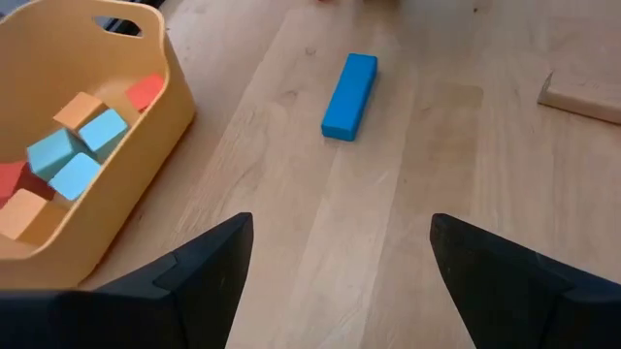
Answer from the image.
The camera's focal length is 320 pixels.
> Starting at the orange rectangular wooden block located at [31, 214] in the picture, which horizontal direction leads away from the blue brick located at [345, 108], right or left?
Left
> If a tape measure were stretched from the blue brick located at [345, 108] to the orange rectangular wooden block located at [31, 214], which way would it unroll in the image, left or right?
Left
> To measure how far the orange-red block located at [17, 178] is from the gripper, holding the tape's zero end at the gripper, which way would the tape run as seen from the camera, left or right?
Left
